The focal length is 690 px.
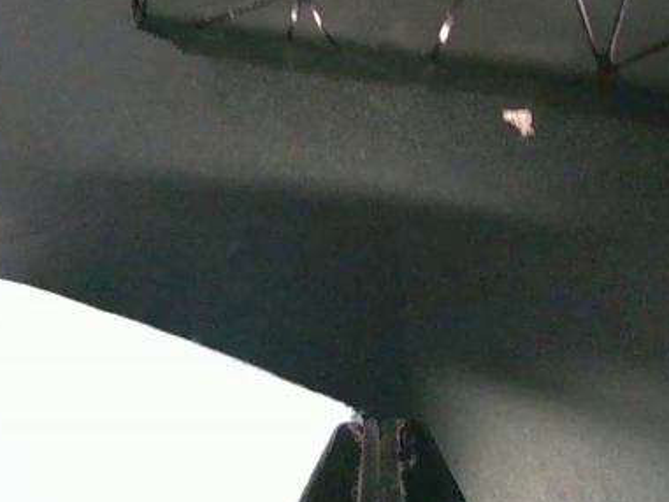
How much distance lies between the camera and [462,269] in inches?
5.56

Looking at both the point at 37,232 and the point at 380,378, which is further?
the point at 37,232

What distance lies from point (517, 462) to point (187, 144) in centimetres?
9.9

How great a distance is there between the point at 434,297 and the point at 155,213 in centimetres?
6.7

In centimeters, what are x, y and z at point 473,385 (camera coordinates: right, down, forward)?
(2.9, 2.8, 14.2)

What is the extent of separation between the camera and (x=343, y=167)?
0.147m

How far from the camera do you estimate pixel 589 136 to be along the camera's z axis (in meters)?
0.132

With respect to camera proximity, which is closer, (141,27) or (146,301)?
(141,27)

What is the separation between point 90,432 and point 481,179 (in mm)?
104

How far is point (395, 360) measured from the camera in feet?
0.480

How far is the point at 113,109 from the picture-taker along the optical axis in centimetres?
16.1

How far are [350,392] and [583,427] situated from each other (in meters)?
0.048

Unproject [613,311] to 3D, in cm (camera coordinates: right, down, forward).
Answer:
(5.5, 1.2, 13.3)

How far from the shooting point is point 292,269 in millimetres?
151

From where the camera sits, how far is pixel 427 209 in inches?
5.60

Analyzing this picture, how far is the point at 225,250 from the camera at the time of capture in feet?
0.510

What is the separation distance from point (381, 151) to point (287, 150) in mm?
21

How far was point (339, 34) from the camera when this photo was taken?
11.8 cm

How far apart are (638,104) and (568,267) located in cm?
3.7

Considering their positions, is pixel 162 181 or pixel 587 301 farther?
pixel 162 181

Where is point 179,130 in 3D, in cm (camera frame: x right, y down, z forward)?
(-3.5, -2.7, 15.7)
